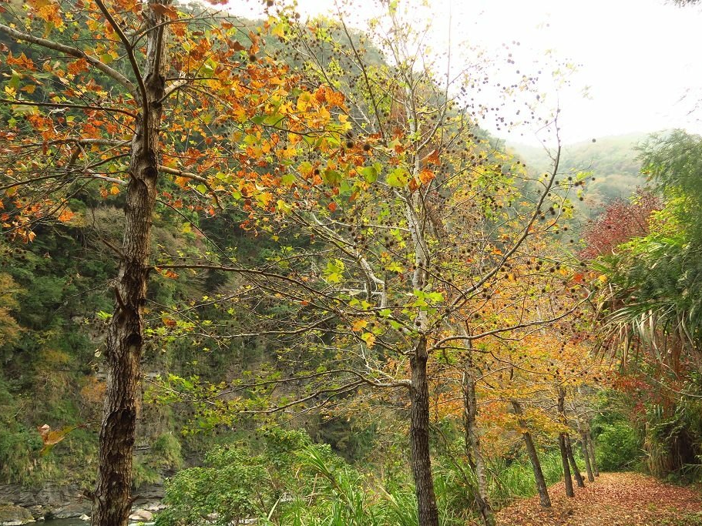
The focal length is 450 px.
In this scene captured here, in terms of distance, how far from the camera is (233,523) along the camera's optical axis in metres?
7.64

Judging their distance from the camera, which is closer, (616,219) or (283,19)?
(283,19)

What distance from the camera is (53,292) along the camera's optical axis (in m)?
17.3

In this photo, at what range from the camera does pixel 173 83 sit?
306cm

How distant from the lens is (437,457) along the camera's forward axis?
9676mm

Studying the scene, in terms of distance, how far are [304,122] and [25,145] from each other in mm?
1780

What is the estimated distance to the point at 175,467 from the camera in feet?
59.7

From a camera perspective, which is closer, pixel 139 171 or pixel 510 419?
pixel 139 171

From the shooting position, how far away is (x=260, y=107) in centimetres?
248

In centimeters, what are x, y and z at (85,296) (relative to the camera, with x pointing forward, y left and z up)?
(1774, 1040, -130)

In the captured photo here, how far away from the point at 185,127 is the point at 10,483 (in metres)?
15.7

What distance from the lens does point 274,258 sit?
5.13m

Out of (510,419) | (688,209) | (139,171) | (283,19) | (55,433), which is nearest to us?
(55,433)

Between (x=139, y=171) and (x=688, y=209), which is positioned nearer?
(x=139, y=171)

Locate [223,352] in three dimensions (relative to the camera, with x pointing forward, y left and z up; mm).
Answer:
(22038, 6190, -4356)

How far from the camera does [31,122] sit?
3.16 meters

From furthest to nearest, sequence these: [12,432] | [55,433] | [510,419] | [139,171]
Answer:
[12,432], [510,419], [139,171], [55,433]

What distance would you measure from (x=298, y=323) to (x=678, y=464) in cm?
1422

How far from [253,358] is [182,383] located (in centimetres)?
1953

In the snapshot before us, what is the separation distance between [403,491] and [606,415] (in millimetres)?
15330

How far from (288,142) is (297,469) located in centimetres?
528

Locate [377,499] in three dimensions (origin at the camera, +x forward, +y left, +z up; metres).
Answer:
(6.99, -0.41, -3.66)

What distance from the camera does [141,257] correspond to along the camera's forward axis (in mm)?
2445
